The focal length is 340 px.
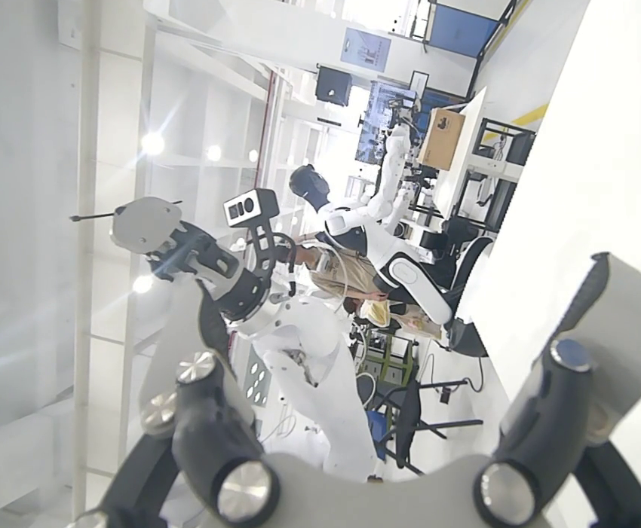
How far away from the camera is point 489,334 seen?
21.96 inches

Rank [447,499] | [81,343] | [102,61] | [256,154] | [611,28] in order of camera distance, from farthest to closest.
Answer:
[256,154] > [81,343] > [102,61] > [611,28] > [447,499]

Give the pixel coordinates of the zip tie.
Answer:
[90, 214]

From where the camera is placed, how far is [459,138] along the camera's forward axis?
161.0 centimetres

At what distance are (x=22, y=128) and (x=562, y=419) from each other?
443.2 cm

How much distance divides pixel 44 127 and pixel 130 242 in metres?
4.152

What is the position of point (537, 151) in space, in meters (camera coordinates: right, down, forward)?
(0.352, -0.185, 0.472)

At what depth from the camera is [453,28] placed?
3825mm

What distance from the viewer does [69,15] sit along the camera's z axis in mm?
3531

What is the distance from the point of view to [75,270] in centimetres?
430.6

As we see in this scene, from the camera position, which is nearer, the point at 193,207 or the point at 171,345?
the point at 171,345

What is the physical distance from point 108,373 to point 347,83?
4331 mm

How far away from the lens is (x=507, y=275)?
511 mm

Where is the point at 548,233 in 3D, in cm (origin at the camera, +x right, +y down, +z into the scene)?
(30.6, -4.1, 38.9)

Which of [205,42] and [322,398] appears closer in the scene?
[322,398]

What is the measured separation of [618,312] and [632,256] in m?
0.258

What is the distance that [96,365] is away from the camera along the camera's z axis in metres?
4.438

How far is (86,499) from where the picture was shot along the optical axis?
487.6 cm
